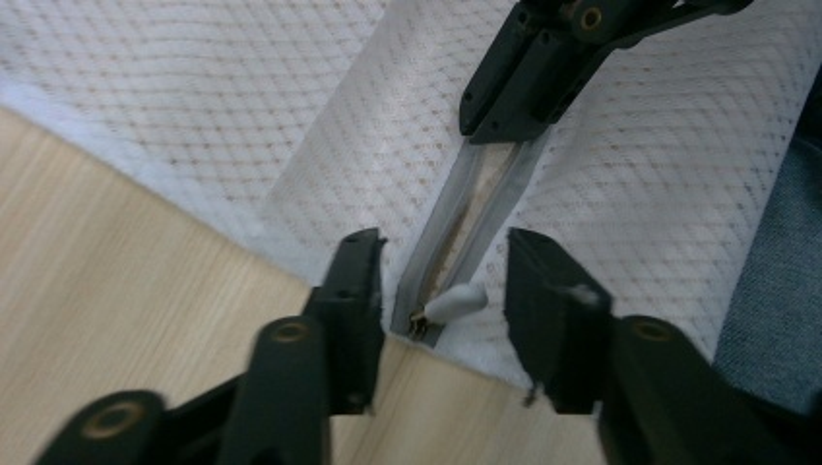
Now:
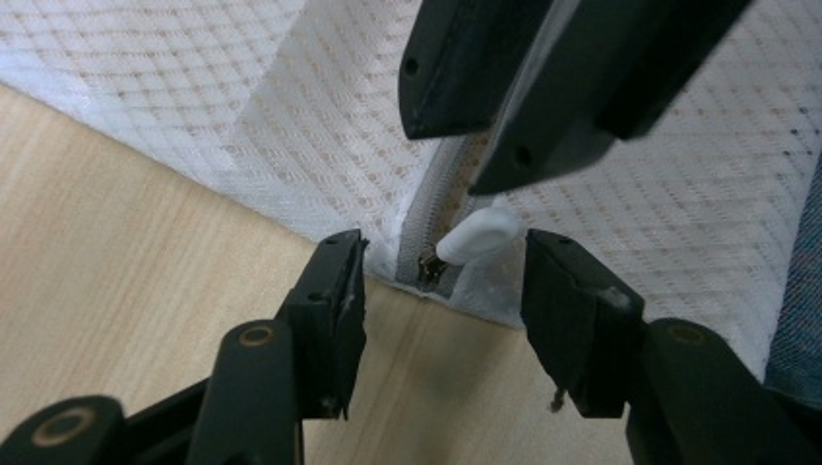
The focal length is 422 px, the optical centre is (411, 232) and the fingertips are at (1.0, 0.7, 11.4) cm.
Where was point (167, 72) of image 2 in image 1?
[212, 146]
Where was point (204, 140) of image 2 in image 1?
[240, 209]
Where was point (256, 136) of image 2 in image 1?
[283, 208]
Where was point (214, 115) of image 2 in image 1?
[249, 188]
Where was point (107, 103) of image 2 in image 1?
[161, 169]
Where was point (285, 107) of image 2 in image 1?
[307, 183]
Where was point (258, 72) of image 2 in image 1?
[287, 154]
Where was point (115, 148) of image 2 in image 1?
[164, 206]
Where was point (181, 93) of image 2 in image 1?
[222, 166]
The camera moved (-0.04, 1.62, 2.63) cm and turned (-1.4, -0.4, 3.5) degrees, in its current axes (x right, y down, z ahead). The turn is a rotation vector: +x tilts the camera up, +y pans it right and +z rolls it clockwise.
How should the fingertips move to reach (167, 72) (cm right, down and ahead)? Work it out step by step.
Match in image 1: (212, 146)
Lens distortion: small
With the camera's turn undone = (212, 146) rotated by (1.4, 0.4, -3.5) degrees = (209, 148)
Disparity in y = 148 - 72 = 76 px
Pixels from centre = 148 - 232 = -84 px
Depth = (focal length · move down - pixels from centre · move ahead) / disparity = (422 · 1.62 - (-84) · 2.63) / 76 = (683.64 - (-220.92)) / 76 = 904.56 / 76 = 11.9 cm
Right of the camera = (x - centre x) · depth / focal length = (167 - 411) · 11.9 / 422 = -6.9 cm
Down from the camera = (y - centre y) · depth / focal length = (72 - 232) · 11.9 / 422 = -4.5 cm
Offset = (right, down, depth) - fingertips = (-6.9, -4.5, 11.9) - (1.0, 0.7, 11.4) = (-7.9, -5.2, 0.5) cm
If I closed now, would that point be between the fingertips? no
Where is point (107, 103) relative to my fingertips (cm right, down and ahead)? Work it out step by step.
Match in image 1: (161, 169)
Lens distortion: small
With the camera's turn undone = (161, 169) rotated by (1.4, 0.4, -3.5) degrees = (160, 174)
Disparity in y = 174 - 103 = 71 px
Pixels from centre = 174 - 232 = -58 px
Depth = (focal length · move down - pixels from centre · move ahead) / disparity = (422 · 1.62 - (-58) · 2.63) / 71 = (683.64 - (-152.54)) / 71 = 836.18 / 71 = 11.8 cm
Right of the camera = (x - centre x) · depth / focal length = (107 - 411) · 11.8 / 422 = -8.5 cm
Down from the camera = (y - centre y) · depth / focal length = (103 - 232) · 11.8 / 422 = -3.6 cm
Offset = (right, down, depth) - fingertips = (-8.5, -3.6, 11.8) - (1.0, 0.7, 11.4) = (-9.5, -4.3, 0.4) cm
If I closed now, would that point be between the fingertips? no
